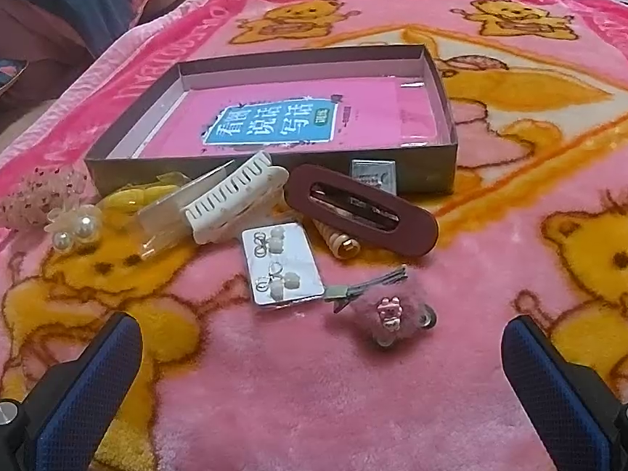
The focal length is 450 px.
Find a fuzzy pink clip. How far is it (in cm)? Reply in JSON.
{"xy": [390, 311], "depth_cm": 21.5}
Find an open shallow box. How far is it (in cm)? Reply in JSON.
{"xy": [419, 67], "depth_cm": 48.9}
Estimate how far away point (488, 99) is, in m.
0.439
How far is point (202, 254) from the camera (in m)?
0.290
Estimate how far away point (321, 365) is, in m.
0.229
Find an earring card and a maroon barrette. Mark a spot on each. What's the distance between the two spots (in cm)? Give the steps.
Earring card: pixel (282, 270), depth ≈ 26.0 cm
Maroon barrette: pixel (362, 217), depth ≈ 28.2 cm
Gap in the image plane ≈ 5.8 cm
Depth gap = 28.2 − 26.0 = 2.2 cm
Total distance = √(gap in the image plane² + depth gap²) = √(5.8² + 2.2²) = 6.2 cm
